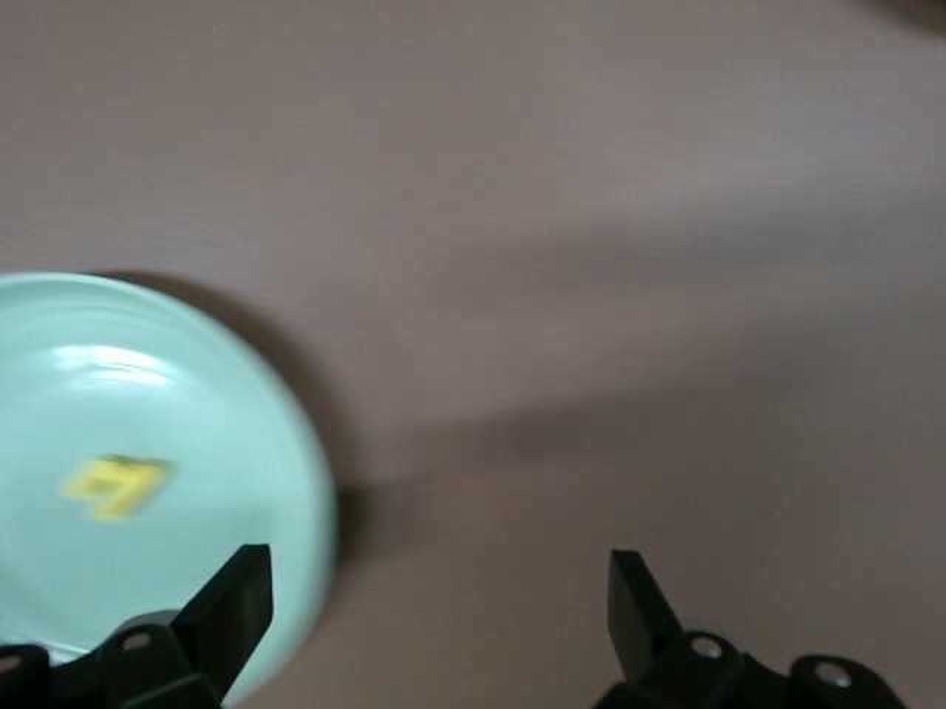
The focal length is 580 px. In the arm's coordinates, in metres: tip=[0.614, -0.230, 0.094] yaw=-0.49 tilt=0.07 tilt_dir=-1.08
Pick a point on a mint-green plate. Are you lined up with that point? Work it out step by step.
Mint-green plate: at (116, 370)
Where the gripper would land: (443, 469)
Offset right in the image: about -0.139 m
Offset up in the image: about 0.050 m
Image right, in the arm's axes = (cos(yaw), sin(yaw)) = (cos(-0.49), sin(-0.49)) = (0.882, -0.471)
Image up, in the arm's axes = (-sin(yaw), cos(yaw)) = (0.471, 0.882)
Move = offset right * image right + offset up * image up = -0.139 * (0.882, -0.471) + 0.050 * (0.471, 0.882) = (-0.099, 0.110) m
New position = tip + move = (0.614, -0.230) + (-0.099, 0.110) = (0.515, -0.120) m
Distance to move = sqrt((-0.099)^2 + 0.110^2) = 0.148 m
Lined up (within 0.02 m)? 0.148 >= 0.02, so no
